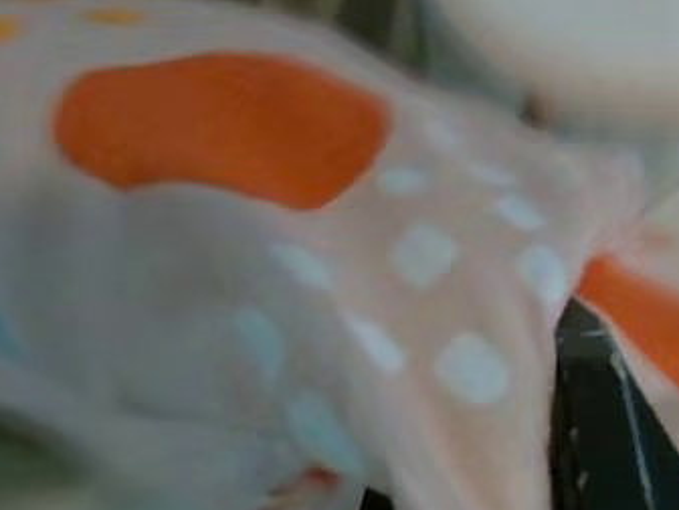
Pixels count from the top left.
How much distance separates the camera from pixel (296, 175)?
roughly 9.6 cm
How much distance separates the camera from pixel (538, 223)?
roughly 8.6 cm
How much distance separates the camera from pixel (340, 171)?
roughly 9.5 cm
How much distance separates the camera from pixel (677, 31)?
roughly 44.0 cm
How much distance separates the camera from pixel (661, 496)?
roughly 6.5 cm
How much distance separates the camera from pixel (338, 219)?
roughly 8.6 cm
